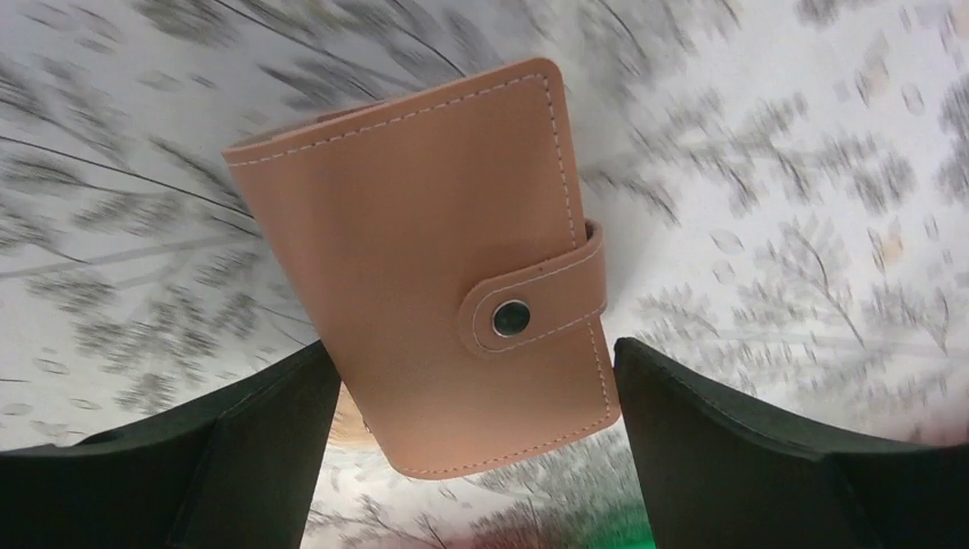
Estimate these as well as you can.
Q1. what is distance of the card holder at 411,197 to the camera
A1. 10.2cm

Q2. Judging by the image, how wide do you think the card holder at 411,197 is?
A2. 7.1cm

